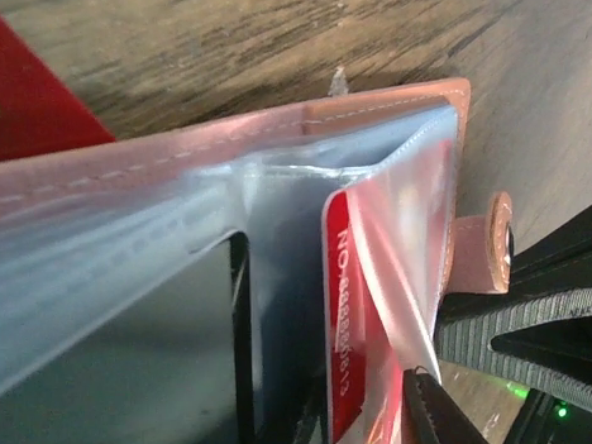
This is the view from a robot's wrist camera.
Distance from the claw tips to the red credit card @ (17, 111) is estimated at 0.075 m.
